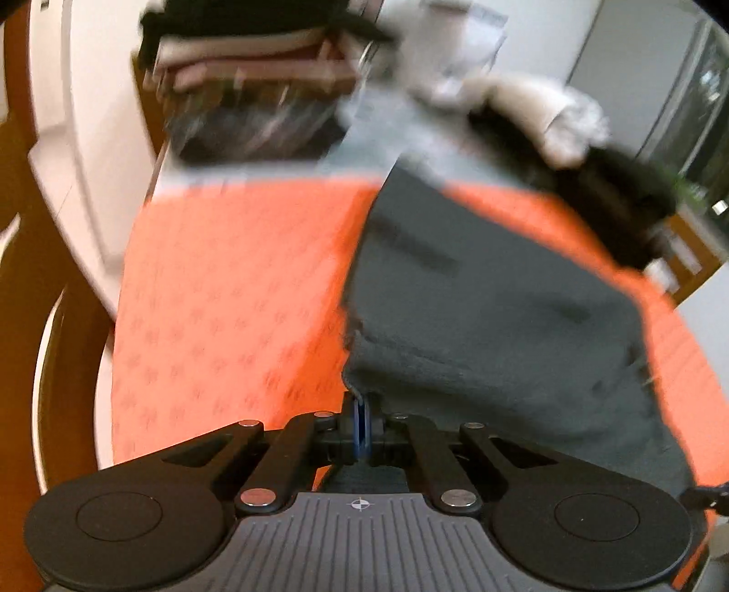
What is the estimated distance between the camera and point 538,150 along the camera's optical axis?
471mm

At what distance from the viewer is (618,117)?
3.042 feet

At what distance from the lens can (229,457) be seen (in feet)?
0.246

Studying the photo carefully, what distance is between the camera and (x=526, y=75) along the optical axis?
1024 mm

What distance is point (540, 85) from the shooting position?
0.435m

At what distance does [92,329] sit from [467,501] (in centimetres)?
47.0

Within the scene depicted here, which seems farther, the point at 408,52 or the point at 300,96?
the point at 408,52

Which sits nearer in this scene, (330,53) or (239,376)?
(239,376)

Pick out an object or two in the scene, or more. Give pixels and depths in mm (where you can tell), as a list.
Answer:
- orange patterned cloth [228,296]: 234 mm
- dark grey garment [492,319]

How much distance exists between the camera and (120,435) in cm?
15.4

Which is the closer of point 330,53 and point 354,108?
point 330,53

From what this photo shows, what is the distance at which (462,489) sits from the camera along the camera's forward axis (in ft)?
0.204

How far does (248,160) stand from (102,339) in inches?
12.09

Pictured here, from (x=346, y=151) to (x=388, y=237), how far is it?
8.80 inches

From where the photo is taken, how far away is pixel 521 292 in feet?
0.903

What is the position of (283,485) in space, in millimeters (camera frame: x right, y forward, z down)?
(-16, 62, 34)

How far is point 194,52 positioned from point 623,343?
0.521m

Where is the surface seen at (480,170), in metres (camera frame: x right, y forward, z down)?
(0.202, 0.512, -0.246)
